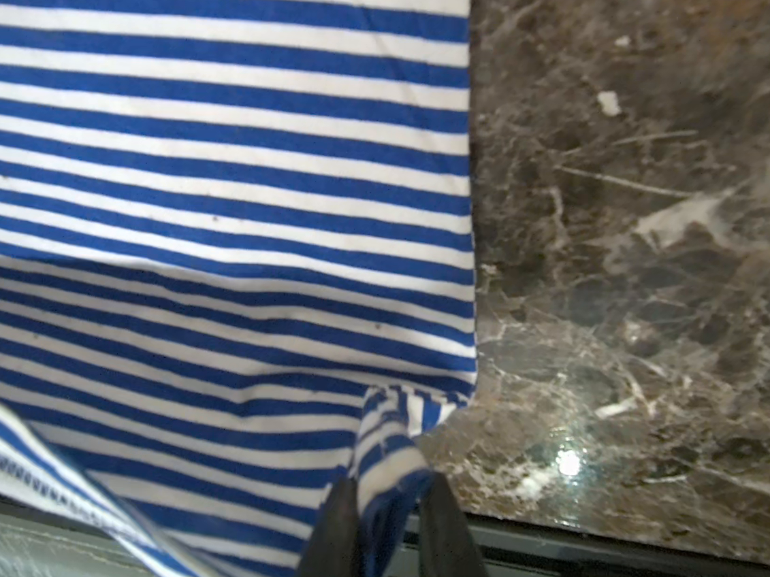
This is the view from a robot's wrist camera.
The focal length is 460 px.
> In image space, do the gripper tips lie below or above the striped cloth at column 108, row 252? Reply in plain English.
The gripper tips appear below the striped cloth at column 108, row 252 in the 2D image.
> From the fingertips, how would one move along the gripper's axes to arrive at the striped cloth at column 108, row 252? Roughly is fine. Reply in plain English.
To get to the striped cloth at column 108, row 252: 89 mm left, 21 mm up and 63 mm forward.
